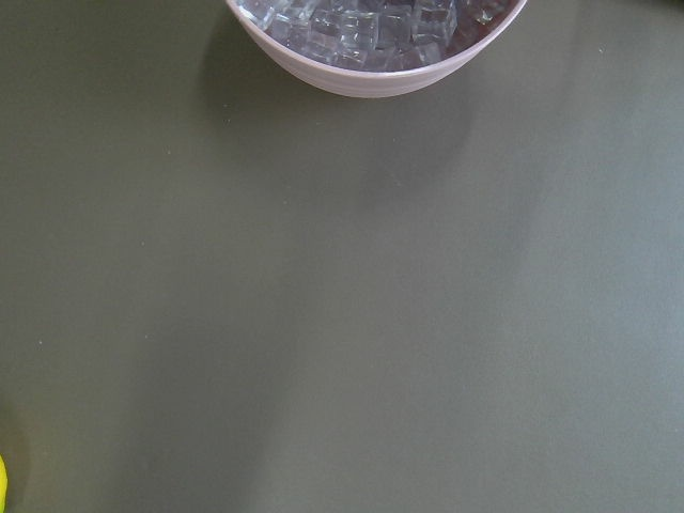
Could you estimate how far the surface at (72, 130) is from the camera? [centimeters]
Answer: 35.4 centimeters
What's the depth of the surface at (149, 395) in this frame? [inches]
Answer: 13.1 inches
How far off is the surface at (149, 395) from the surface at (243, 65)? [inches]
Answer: 9.6 inches
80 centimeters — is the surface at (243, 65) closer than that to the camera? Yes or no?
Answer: yes
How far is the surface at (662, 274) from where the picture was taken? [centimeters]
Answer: 35.4 centimeters
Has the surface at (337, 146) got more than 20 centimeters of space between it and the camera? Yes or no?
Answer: yes
